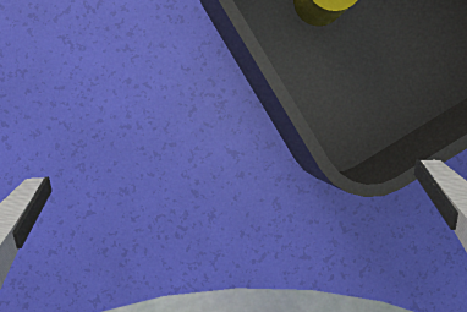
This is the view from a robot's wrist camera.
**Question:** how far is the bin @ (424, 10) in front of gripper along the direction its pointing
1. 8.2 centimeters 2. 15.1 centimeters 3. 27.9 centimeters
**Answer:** 2

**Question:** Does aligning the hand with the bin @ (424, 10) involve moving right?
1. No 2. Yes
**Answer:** 2

